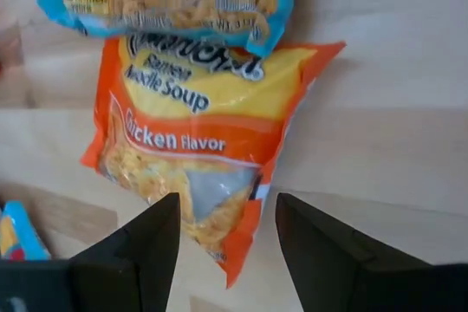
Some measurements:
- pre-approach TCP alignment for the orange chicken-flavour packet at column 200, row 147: 1.2 centimetres left; 1.4 centimetres up.
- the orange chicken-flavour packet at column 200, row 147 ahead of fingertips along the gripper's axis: 3.0 centimetres.
